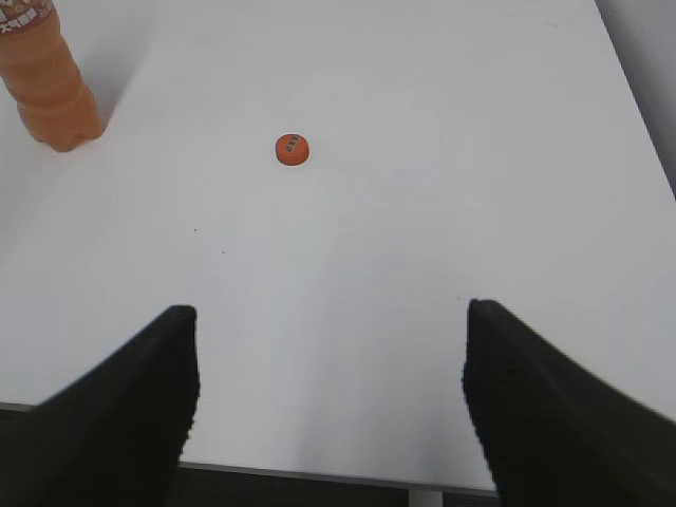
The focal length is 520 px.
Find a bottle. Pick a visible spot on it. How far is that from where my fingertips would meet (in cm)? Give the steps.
Where the fingertips would meet: at (335, 343), depth: about 12.1 cm
Bottle: at (42, 89), depth: about 41.4 cm
Forward = object depth - fingertip depth = 41.4 - 12.1 = 29.3 cm
Right of the fingertips: about -23.5 cm
Down from the fingertips: about -14.0 cm
Straight-line distance = sqrt(forward^2 + right^2 + down^2) = sqrt(29.3^2 + (-23.5)^2 + (-14.0)^2) = 40.1 cm
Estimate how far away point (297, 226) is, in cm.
41.5
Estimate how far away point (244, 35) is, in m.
0.578
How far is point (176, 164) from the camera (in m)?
0.454
